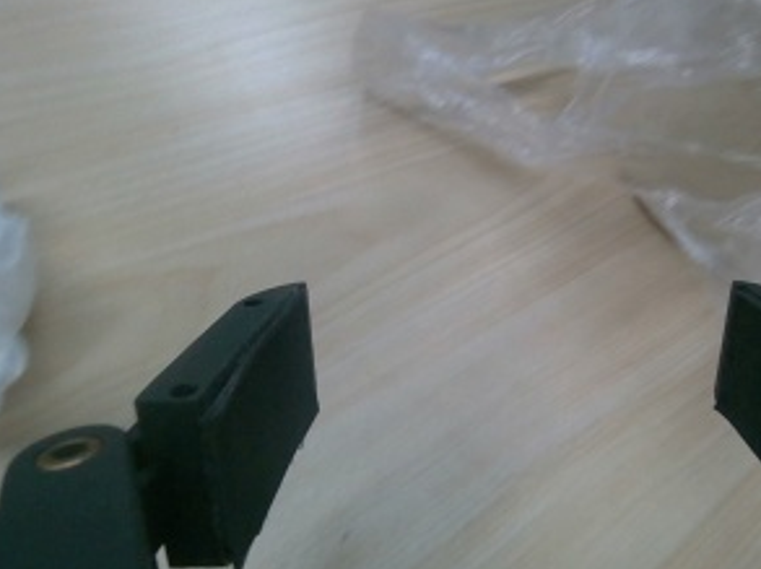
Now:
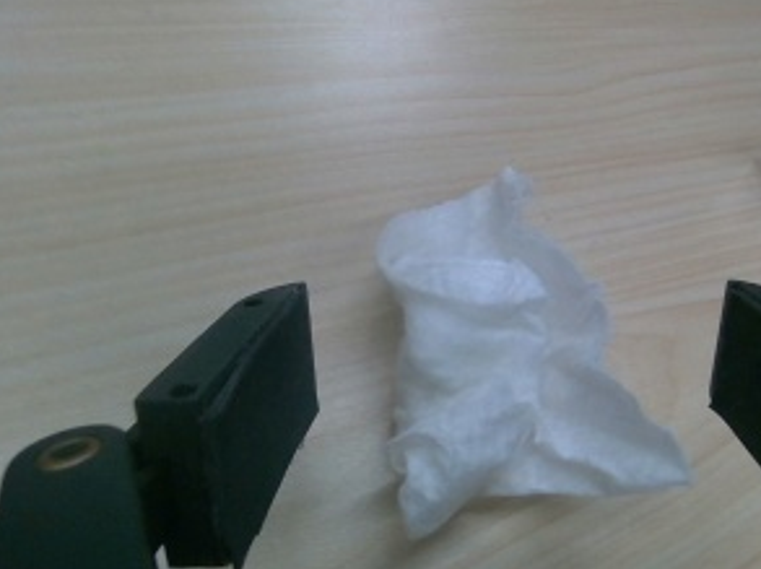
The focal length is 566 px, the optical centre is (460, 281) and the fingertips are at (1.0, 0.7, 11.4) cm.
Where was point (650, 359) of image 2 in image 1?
[177, 292]
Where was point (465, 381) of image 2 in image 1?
out of view
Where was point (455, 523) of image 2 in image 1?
out of view
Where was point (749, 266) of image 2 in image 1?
[330, 185]
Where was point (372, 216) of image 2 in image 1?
out of view
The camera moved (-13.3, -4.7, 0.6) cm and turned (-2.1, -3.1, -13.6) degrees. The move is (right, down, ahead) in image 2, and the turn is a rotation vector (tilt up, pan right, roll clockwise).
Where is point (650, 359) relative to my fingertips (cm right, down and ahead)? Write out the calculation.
Match in image 1: (177, 292)
Lens distortion: small
Corrected for the turn = (177, 292) rotated by (2.1, 3.1, 13.6) degrees = (221, 210)
Shift in x = 221 − 650 = -429 px
Pixels from centre = 221 − 460 = -239 px
Depth = (focal length × move right − pixels from centre × move ahead) / shift = (566 × (-13.3) − (-239) × 0.6) / (-429) = (-7527.8 − (-143.4)) / (-429) = -7384.4 / (-429) = 17.2 cm
Right of the camera = (x − centre x) × depth / focal length = (650 − 460) × 17.2 / 566 = 5.8 cm
Down from the camera = (y − centre y) × depth / focal length = (359 − 281) × 17.2 / 566 = 2.4 cm
Offset = (right, down, depth) − fingertips = (5.8, 2.4, 17.2) − (1.0, 0.7, 11.4) = (4.8, 1.7, 5.8) cm
Is that point where the fingertips would close? no
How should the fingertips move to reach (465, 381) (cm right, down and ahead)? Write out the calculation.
Match in image 1: out of view, so can't triangulate
Depth ≈ 11.6 cm
Right of the camera = (x − centre x) × depth / focal length = (465 − 460) × 11.6 / 566 = 0.1 cm
Down from the camera = (y − centre y) × depth / focal length = (381 − 281) × 11.6 / 566 = 2.0 cm
Offset = (right, down, depth) − fingertips = (0.1, 2.0, 11.6) − (1.0, 0.7, 11.4) = (-0.9, 1.3, 0.2) cm
Is that point where the fingertips would close? maybe
